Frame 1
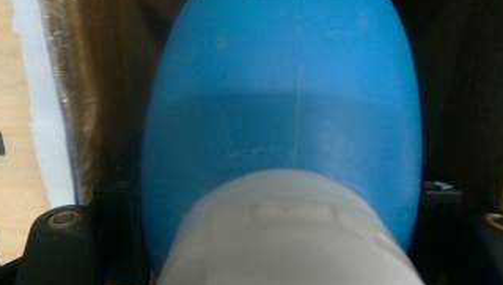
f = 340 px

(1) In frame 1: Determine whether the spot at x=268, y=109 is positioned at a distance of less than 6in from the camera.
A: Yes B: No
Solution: A
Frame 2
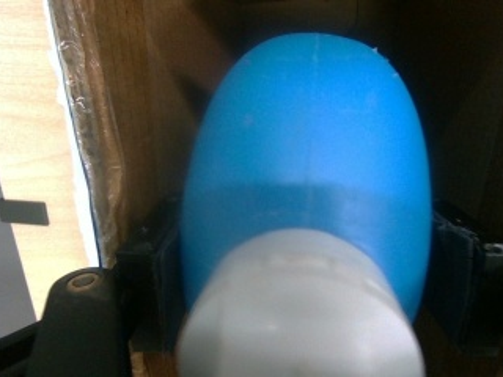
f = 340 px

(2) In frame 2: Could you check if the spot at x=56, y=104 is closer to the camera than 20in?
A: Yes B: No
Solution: A
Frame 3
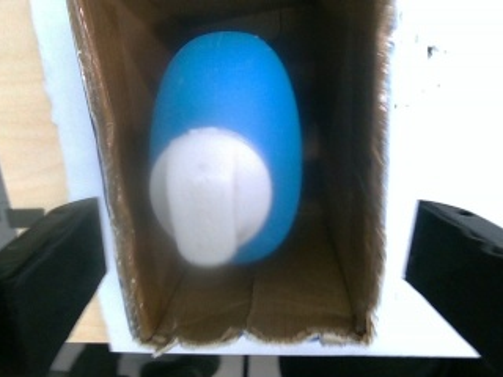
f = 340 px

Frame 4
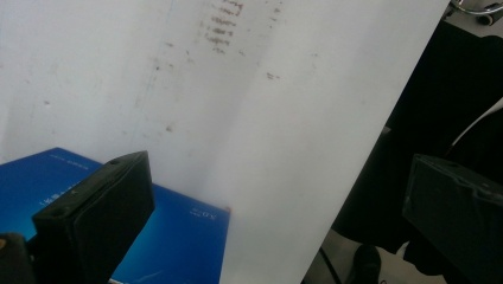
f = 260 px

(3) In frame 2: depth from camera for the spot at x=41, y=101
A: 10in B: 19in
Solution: A
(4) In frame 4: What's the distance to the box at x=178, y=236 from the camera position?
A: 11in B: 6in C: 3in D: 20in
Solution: A
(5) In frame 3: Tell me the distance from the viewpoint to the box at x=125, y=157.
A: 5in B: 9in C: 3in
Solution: A
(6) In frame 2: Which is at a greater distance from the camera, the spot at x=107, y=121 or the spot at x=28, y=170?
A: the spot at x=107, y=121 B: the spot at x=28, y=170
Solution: B
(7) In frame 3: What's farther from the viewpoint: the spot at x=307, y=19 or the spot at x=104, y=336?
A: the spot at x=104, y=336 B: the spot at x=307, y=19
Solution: A
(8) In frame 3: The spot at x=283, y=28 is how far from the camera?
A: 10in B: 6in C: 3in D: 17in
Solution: A
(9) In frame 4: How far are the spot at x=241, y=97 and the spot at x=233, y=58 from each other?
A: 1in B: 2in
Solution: B
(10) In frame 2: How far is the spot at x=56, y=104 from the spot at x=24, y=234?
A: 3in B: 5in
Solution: B
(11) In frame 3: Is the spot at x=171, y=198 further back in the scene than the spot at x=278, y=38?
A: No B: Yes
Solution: A
